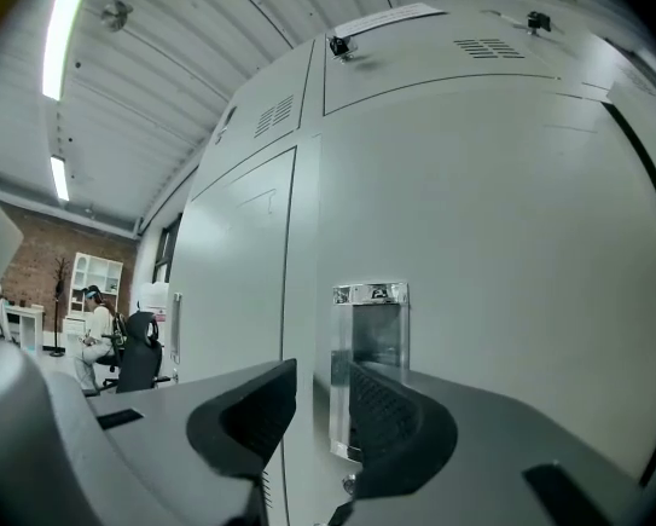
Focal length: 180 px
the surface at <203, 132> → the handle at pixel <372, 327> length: 95.2 inches.
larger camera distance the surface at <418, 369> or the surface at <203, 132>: The surface at <203, 132>.
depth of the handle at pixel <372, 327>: 3.8 inches.
